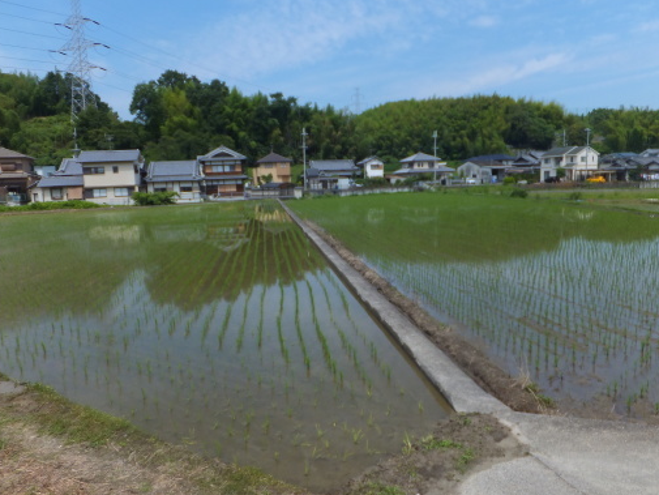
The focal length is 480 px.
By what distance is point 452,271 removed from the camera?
9.92 meters

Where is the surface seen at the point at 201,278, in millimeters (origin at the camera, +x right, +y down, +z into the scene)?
(-2698, 666, 10214)

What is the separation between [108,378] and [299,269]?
631cm

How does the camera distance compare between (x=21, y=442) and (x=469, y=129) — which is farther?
(x=469, y=129)

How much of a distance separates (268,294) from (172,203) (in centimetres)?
2981

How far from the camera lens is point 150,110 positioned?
5278cm

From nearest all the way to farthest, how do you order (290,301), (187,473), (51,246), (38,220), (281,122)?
1. (187,473)
2. (290,301)
3. (51,246)
4. (38,220)
5. (281,122)

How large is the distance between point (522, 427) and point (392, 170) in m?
56.8

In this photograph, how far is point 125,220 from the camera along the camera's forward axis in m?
24.6

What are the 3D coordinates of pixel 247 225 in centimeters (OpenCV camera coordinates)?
(-351, -94, 2074)

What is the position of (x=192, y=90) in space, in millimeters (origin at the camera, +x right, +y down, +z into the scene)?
(-15297, -17453, 54777)

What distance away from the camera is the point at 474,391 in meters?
4.47

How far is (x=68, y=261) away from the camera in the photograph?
12700 mm

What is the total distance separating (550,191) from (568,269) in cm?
2611

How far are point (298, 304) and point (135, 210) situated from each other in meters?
25.8

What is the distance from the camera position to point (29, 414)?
4.21 metres

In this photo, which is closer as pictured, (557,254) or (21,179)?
(557,254)

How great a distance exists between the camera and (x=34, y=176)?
134 feet

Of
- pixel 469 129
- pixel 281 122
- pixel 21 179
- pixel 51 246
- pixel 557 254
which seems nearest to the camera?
pixel 557 254

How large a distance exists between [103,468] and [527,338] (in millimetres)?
4773

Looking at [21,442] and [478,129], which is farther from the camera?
[478,129]

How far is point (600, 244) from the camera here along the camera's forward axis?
12.3m

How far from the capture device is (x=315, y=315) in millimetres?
7410
